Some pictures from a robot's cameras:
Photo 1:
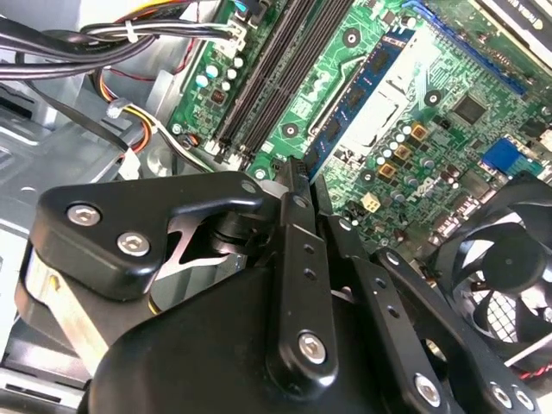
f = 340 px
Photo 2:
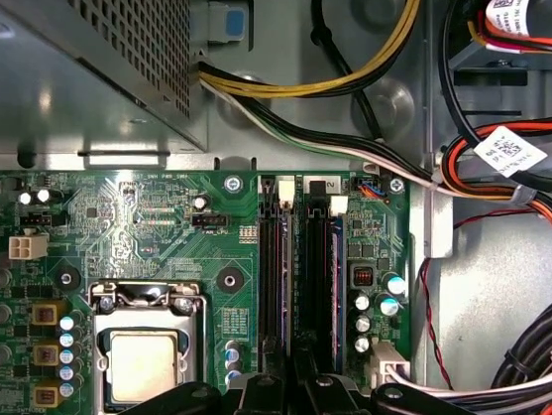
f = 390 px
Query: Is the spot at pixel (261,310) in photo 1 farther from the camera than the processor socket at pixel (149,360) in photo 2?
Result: No
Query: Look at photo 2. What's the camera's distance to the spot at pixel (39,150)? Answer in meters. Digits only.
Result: 0.174
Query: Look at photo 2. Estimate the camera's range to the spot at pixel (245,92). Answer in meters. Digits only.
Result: 0.157
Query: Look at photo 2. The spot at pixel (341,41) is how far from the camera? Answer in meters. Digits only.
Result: 0.185
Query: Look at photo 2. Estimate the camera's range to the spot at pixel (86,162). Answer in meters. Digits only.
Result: 0.180
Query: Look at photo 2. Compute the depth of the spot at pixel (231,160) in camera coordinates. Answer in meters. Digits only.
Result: 0.185
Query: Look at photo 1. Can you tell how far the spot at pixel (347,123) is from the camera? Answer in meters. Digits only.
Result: 0.155
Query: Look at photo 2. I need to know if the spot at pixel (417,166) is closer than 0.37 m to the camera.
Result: Yes
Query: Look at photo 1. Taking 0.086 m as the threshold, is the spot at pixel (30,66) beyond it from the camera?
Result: Yes
